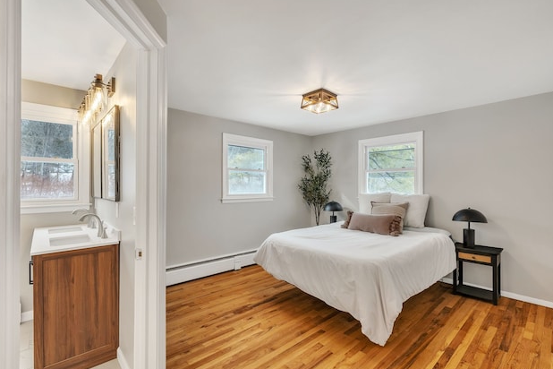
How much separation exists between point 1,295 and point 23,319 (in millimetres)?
2698

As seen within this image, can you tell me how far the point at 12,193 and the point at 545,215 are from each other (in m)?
4.25

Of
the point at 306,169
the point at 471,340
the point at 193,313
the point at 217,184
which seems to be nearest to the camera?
the point at 471,340

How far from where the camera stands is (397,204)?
3536 millimetres

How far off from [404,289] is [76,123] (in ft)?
12.3

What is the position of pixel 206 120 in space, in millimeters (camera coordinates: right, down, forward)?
(-1031, -938, 3742)

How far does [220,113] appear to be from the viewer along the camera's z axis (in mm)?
3625

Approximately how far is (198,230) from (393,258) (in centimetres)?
256

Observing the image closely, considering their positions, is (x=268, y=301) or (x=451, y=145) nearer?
(x=268, y=301)

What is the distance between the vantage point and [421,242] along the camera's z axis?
2.77 metres

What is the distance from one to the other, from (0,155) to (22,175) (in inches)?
107

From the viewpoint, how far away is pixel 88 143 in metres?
2.93

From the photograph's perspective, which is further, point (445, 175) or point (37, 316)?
point (445, 175)

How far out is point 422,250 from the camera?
104 inches

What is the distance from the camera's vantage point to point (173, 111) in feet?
11.2

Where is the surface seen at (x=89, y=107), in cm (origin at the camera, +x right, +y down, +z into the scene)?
(-184, -76, 250)

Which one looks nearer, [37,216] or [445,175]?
[37,216]

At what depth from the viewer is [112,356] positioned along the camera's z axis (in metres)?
1.94

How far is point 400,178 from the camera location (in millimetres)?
3980

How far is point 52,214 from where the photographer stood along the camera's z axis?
105 inches

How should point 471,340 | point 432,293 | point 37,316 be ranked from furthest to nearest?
point 432,293
point 471,340
point 37,316

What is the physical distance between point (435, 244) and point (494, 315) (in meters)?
0.84

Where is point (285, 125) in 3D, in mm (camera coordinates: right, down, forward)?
(157, -991, 4336)
